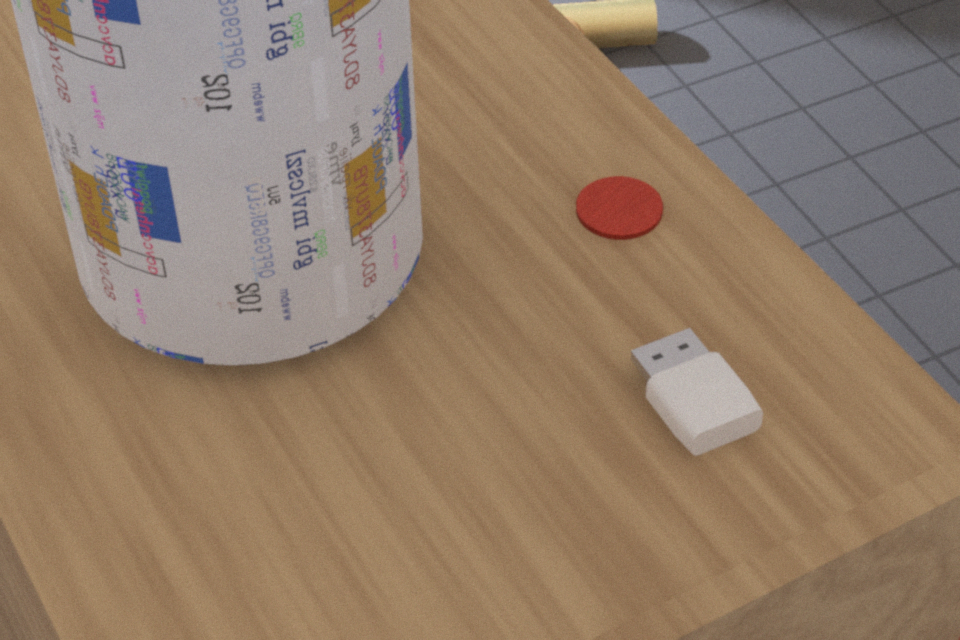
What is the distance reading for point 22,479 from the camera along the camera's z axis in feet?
1.197

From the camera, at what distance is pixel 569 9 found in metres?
1.079

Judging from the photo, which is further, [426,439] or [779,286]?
[779,286]

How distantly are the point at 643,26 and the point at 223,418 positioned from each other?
744 millimetres

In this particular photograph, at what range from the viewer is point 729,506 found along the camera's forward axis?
35.7 cm

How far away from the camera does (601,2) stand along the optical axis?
1.085 m

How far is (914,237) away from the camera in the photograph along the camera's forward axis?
0.976 m

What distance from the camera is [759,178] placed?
101.1 cm

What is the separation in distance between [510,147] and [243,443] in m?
0.106

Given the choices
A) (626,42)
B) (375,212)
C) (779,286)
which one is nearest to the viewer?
(375,212)

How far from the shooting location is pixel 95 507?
35.9 cm

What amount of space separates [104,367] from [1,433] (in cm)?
2.6

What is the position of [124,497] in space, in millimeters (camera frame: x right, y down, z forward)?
(-70, 35, 361)

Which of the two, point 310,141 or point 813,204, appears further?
point 813,204

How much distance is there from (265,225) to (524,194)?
0.087 m

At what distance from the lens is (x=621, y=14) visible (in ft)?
3.535

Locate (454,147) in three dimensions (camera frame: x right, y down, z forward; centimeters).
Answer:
(-0.6, -4.1, 43.3)
